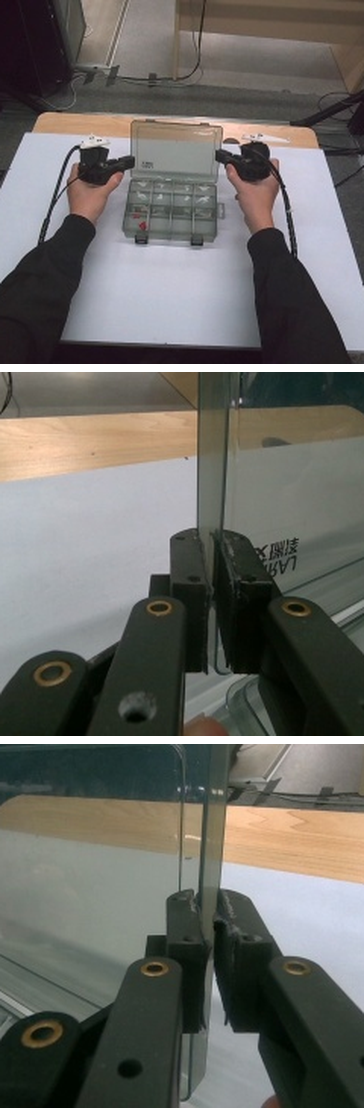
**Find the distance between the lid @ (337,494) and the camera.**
15.7 cm.

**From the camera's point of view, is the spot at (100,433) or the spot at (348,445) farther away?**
The spot at (100,433).

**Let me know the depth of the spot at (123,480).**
22.3 cm.

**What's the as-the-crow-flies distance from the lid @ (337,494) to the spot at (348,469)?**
1.2 cm.

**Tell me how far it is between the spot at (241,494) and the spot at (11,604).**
11.2 cm.

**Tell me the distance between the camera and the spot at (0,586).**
15.0 cm.

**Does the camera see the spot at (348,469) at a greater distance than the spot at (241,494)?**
Yes.

